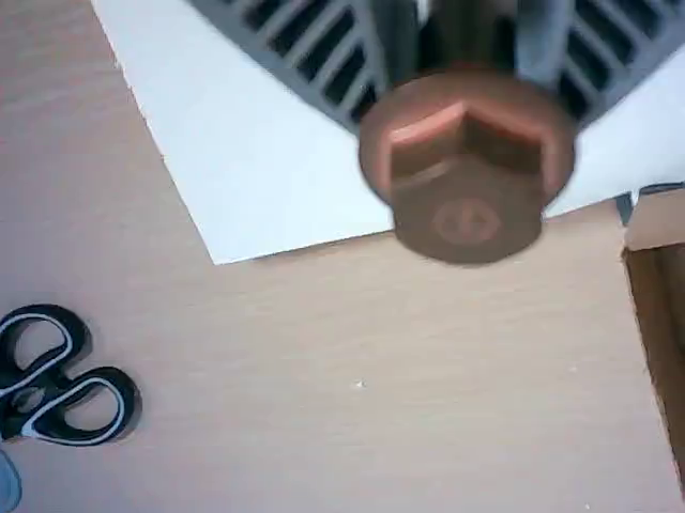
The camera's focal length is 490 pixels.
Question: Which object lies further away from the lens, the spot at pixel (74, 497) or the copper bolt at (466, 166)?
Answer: The farther one is the spot at pixel (74, 497).

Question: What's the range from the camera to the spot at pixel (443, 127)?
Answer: 0.061 meters or so.

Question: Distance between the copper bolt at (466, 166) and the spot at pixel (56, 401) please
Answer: Around 0.275 meters, point to point.

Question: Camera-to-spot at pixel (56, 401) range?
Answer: 0.261 meters, roughly.

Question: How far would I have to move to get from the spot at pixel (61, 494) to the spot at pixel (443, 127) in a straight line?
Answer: Close to 0.308 meters.

